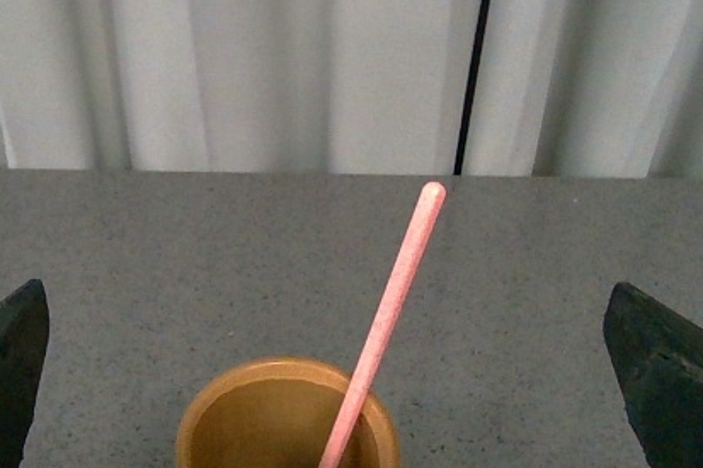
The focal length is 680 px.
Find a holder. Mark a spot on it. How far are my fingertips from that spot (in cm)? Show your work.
Where the fingertips would meet: at (310, 300), depth ≈ 10.0 cm
Holder: at (288, 455), depth ≈ 30.2 cm
Ahead = object depth − fingertip depth = 30.2 − 10.0 = 20.2 cm
Right of the fingertips ≈ 0.6 cm
Down from the fingertips ≈ 11.5 cm
Total distance = √(ahead² + right² + down²) = √(20.2² + 0.6² + 11.5²) = 23.3 cm
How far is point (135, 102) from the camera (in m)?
0.65
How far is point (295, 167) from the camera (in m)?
0.70
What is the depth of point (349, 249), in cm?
56.0
